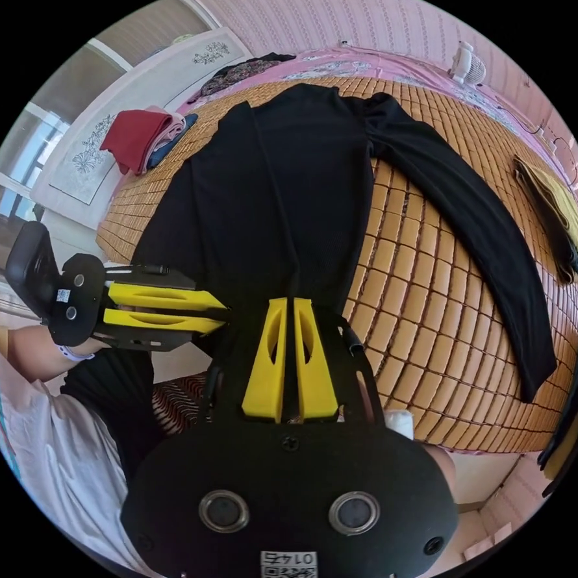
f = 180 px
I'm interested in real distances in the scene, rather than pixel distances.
the spot at x=401, y=196 distance from the spot at x=199, y=163: 36.8cm.
distance camera to the spot at x=435, y=308: 13.8cm.
more distant: the spot at x=401, y=196 or the spot at x=443, y=384: The spot at x=401, y=196.
range to the spot at x=435, y=318: 13.6cm.
direct distance the spot at x=435, y=308–the spot at x=435, y=318: 1.0cm.
3D distance between the spot at x=357, y=328 and the spot at x=443, y=384: 10.6cm.
the spot at x=357, y=328 observed depth: 15.8cm.
lens-to-spot at x=199, y=163 distance: 29.9cm.
